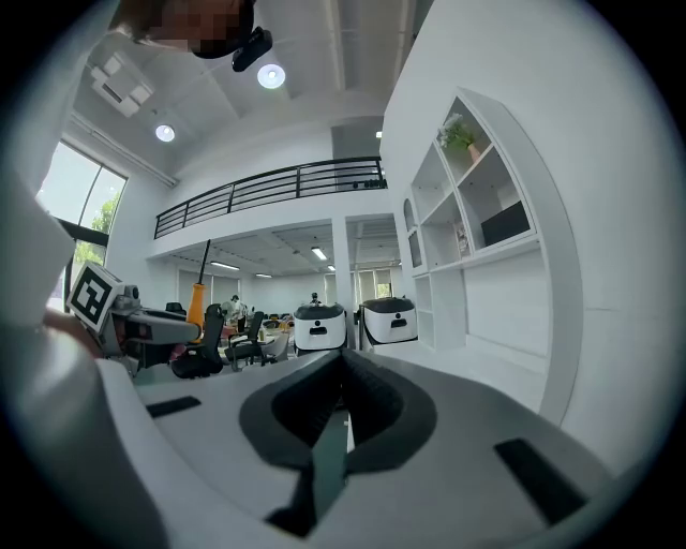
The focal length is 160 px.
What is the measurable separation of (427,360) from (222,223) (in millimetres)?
3480

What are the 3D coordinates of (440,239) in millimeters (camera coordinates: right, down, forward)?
(620, -215, 938)

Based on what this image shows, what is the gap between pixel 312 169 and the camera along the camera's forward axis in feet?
8.809

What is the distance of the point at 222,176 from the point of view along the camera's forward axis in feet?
9.628

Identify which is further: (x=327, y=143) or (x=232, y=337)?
(x=327, y=143)

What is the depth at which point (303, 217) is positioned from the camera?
240.2 cm

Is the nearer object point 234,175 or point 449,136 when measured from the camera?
point 449,136

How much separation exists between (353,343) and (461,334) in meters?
1.479

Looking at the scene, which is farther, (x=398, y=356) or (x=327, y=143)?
(x=327, y=143)

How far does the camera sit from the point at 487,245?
0.465m

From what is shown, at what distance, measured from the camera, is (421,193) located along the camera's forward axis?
0.987 m

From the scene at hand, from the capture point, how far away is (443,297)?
89.1cm

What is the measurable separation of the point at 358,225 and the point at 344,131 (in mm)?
2408

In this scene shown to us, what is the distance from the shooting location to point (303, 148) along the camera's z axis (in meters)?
2.897

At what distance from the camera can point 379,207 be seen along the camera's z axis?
7.698 feet

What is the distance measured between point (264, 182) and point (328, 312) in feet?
9.189

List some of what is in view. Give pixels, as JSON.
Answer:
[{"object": "screwdriver", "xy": [197, 302]}]

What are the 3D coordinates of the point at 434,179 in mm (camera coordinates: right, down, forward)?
(617, -631, 919)
